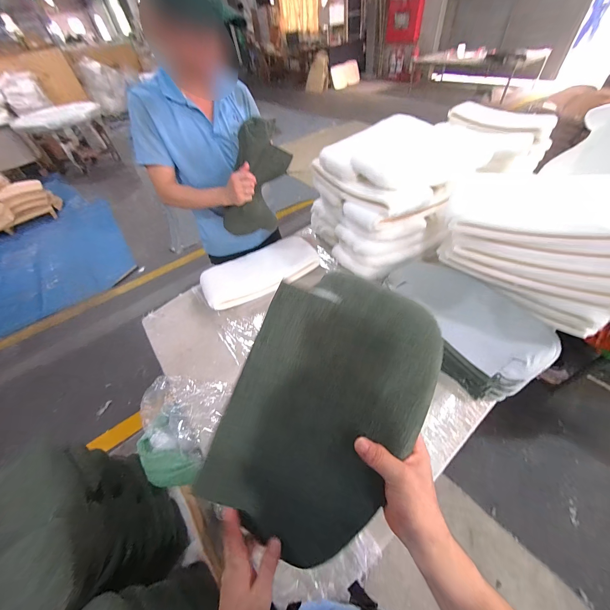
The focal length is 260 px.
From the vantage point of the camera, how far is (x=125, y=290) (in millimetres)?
2382

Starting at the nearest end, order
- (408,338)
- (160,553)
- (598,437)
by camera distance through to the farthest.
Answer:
(408,338), (160,553), (598,437)

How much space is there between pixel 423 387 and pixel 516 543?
125.3cm

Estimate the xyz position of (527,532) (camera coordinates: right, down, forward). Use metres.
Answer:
(0.934, 0.955, 1.110)

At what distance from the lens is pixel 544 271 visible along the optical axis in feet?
2.334

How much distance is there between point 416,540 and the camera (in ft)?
0.970

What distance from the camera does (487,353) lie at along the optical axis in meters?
0.741

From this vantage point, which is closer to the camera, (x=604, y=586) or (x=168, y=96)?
(x=168, y=96)

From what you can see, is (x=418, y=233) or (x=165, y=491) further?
(x=165, y=491)

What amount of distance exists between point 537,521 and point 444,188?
142.3cm

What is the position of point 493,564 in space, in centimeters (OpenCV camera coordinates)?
(71.5, 98.5, 100.5)

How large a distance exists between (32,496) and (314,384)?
3.066ft

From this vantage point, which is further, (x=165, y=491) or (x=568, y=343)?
(x=568, y=343)

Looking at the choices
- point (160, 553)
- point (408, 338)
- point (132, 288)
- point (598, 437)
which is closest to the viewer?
point (408, 338)

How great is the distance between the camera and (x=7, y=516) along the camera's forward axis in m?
0.701

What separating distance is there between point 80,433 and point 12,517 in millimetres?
955

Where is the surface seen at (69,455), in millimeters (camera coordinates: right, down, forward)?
(-723, 462, 810)

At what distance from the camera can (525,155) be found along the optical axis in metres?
1.208

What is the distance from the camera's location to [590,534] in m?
1.045

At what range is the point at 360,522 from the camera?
0.350 meters

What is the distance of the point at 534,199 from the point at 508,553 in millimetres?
1284

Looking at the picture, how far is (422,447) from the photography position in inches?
13.83

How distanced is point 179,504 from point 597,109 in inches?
87.75
